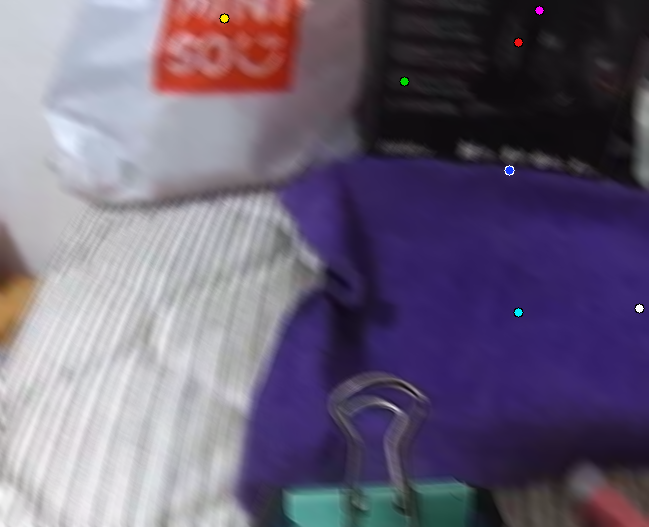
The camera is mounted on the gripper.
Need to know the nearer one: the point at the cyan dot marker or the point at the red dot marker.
The point at the cyan dot marker is closer to the camera.

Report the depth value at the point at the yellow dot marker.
Approximately 27.4cm.

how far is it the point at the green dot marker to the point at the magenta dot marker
approx 11.9cm

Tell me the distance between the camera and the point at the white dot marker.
I'd estimate 27.4cm.

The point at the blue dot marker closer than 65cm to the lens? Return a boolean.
True

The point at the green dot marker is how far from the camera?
About 36.7cm from the camera.

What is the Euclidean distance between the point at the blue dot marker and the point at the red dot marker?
~10.5cm

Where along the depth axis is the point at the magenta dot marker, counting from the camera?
The point at the magenta dot marker sits about 31.6cm away.

